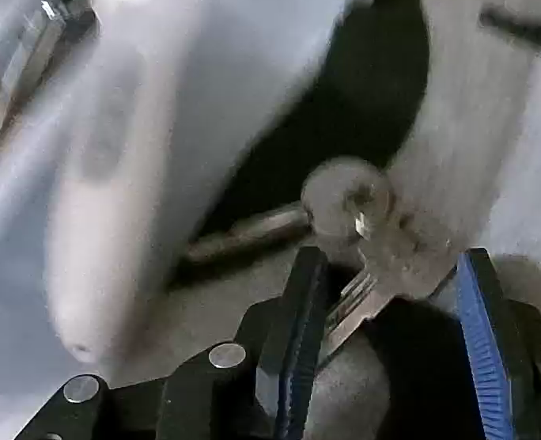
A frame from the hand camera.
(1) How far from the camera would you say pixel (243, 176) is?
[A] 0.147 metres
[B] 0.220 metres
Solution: [A] 0.147 metres
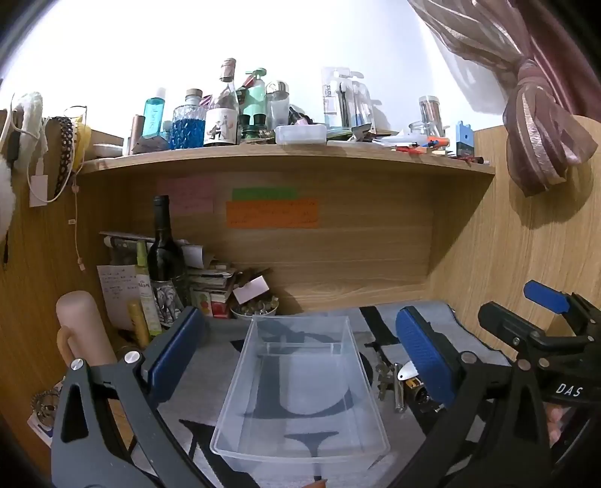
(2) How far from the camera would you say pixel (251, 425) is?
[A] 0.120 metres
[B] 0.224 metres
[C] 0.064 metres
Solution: [B] 0.224 metres
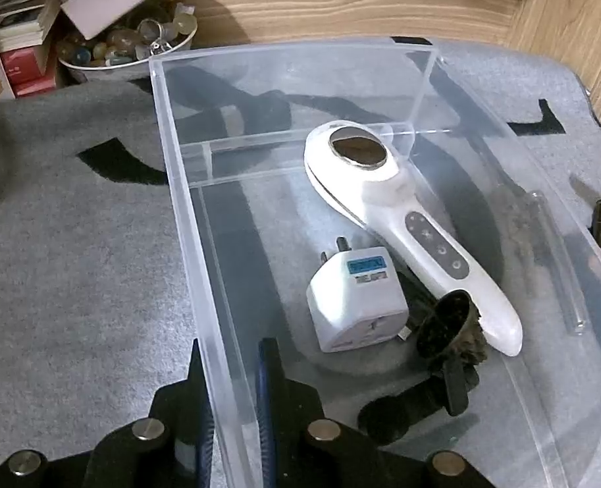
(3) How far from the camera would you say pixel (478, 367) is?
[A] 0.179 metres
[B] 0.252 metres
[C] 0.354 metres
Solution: [A] 0.179 metres
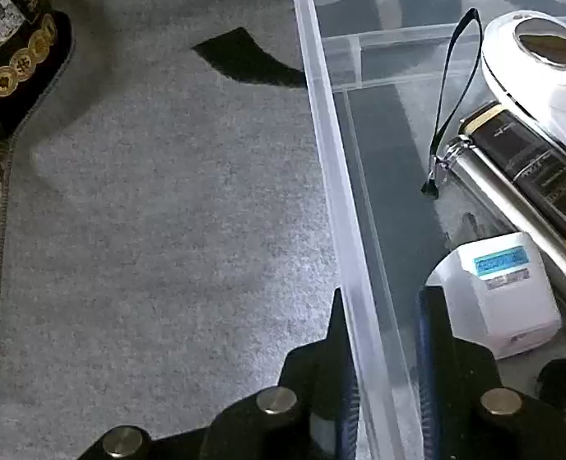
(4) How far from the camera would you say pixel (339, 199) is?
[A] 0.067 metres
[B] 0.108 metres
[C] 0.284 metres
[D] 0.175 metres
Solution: [B] 0.108 metres
